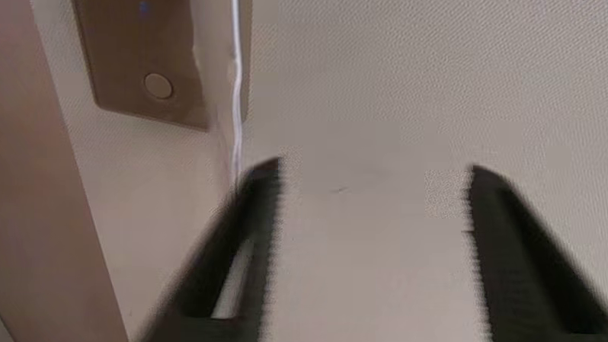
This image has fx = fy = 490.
Q: Check the photo: how much farther is the point at <337, 139> than the point at <410, 63>? Measure in centimeters.
A: 3.6 centimeters
Q: How far apart are the point at <410, 63> and the sign @ <235, 71> in real space, point to point? Measure in centimeters.
A: 7.9 centimeters
Q: How far off is the sign @ <235, 71> from whoever took this picture? Measure in centimeters.
A: 22.5 centimeters
Q: What's the difference between how far the point at <394, 260> is and how far the point at <587, 75> is from the camera? Measure in centimeters.
A: 10.3 centimeters
Q: What's the straight distance from the point at <151, 15> over to the point at <337, 139>? Measure in centimeters.
A: 10.5 centimeters
